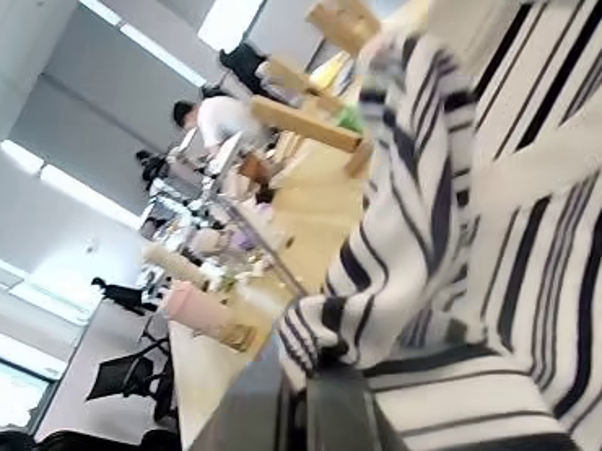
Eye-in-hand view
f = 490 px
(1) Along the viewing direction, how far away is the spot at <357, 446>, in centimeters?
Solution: 6.4 centimeters
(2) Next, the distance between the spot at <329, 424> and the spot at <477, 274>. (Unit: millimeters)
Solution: 109 millimeters
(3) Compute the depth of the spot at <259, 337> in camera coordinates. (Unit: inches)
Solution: 31.5 inches
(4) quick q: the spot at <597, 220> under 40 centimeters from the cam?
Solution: yes
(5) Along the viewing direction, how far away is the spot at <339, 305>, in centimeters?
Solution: 9.4 centimeters
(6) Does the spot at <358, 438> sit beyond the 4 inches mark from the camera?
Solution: no
